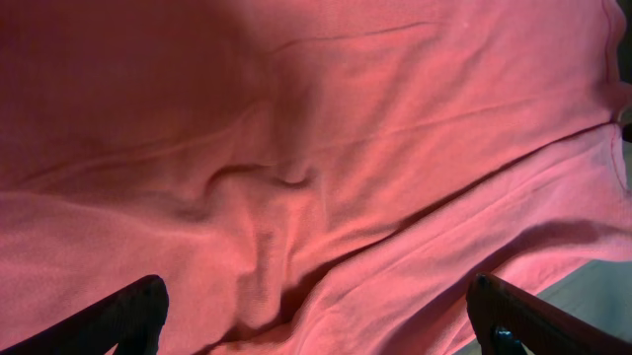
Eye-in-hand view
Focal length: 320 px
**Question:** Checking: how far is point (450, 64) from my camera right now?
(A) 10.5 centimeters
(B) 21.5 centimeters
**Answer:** (B)

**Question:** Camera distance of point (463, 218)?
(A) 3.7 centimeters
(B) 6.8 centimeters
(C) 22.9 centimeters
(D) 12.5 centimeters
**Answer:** (C)

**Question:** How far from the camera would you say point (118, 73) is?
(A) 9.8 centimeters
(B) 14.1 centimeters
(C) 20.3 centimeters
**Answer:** (B)

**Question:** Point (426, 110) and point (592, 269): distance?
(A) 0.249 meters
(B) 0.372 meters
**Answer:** (A)

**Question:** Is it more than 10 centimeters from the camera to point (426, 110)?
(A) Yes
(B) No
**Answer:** (A)

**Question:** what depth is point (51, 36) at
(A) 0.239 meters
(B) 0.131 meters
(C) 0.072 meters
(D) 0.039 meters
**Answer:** (B)

